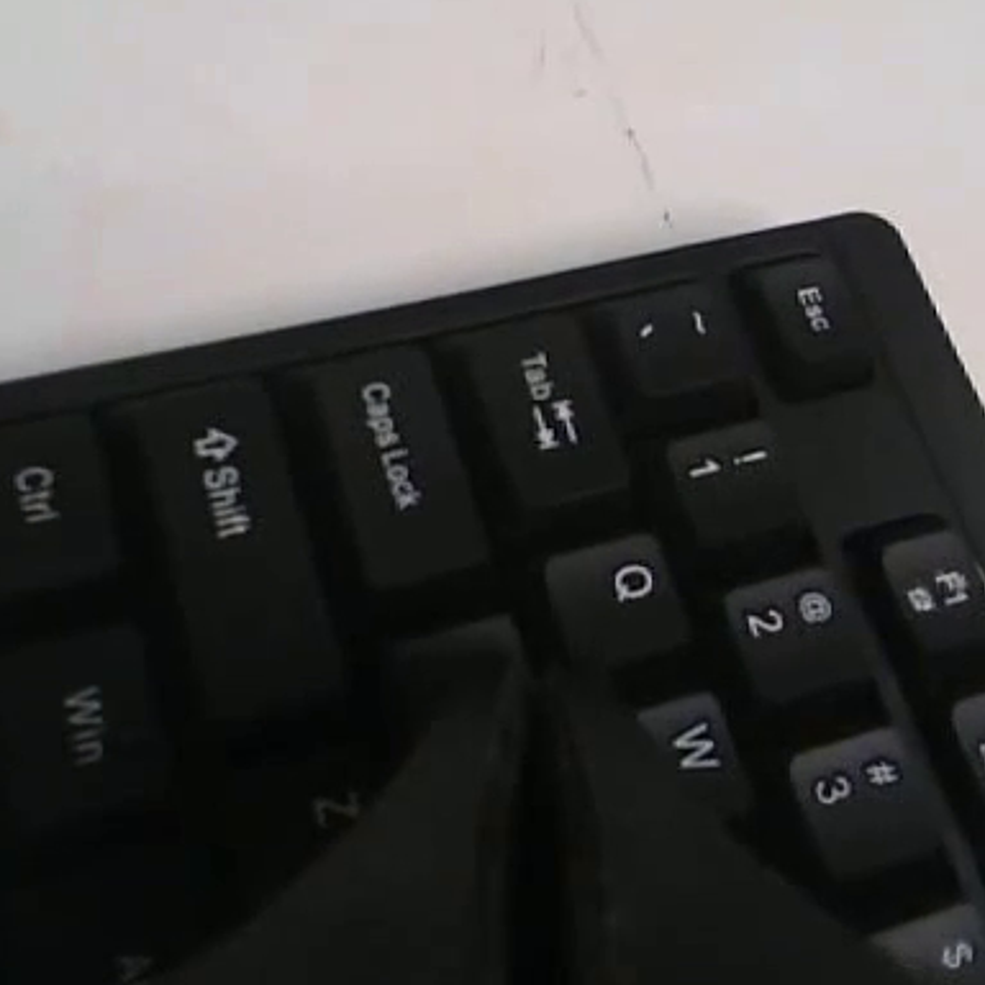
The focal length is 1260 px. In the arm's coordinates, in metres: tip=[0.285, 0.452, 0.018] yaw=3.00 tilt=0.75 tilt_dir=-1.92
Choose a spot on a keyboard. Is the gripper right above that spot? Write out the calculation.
Keyboard: pixel (93, 606)
Where the gripper would land: (467, 842)
Gap right in the picture ≈ -0.043 m
Gap up in the picture ≈ 0.020 m
Picture right, in the arm's axes = (cos(yaw), sin(yaw)) = (cos(3.00), sin(3.00)) = (-0.990, 0.141)
Picture up, in the arm's axes = (-sin(yaw), cos(yaw)) = (-0.141, -0.990)
Move = gap right * picture right + gap up * picture up = -0.043 * (-0.990, 0.141) + 0.020 * (-0.141, -0.990) = (0.040, -0.026) m
Goal = tip + move = (0.285, 0.452) + (0.040, -0.026) = (0.325, 0.426) m
Distance to move = sqrt(0.040^2 + (-0.026)^2) = 0.048 m
Lined up (within 0.02 m)? 0.048 >= 0.02, so no
